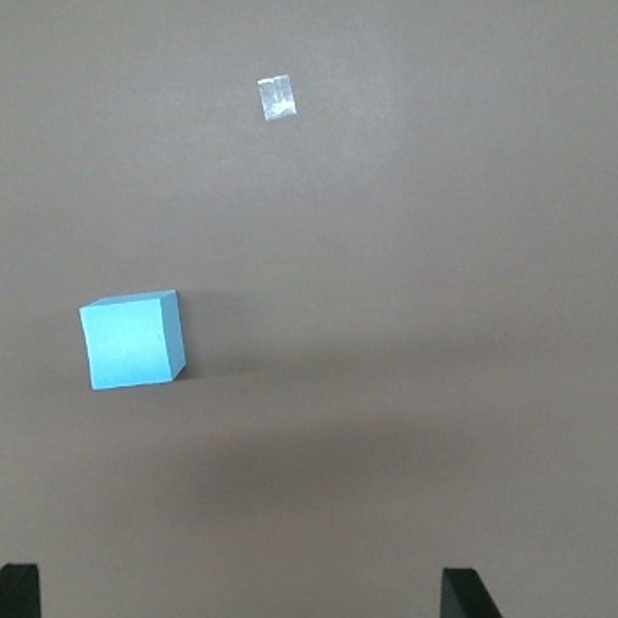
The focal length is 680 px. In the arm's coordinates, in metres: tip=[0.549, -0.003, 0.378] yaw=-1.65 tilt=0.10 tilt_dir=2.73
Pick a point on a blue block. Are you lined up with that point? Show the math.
Blue block: at (134, 334)
Where the gripper would land: (289, 312)
Gap right in the picture ≈ -0.110 m
Gap up in the picture ≈ -0.004 m
Picture right, in the arm's axes = (cos(yaw), sin(yaw)) = (cos(-1.65), sin(-1.65)) = (-0.079, -0.997)
Picture up, in the arm's axes = (-sin(yaw), cos(yaw)) = (0.997, -0.079)
Move = gap right × picture right + gap up × picture up = -0.110 × (-0.079, -0.997) + (-0.004) × (0.997, -0.079) = (0.005, 0.110) m
Goal = tip + move = (0.549, -0.003) + (0.005, 0.110) = (0.554, 0.107) m
Distance to move = √(0.005² + 0.110²) = 0.110 m
Lined up (within 0.02 m)? 0.110 ≥ 0.02, so no
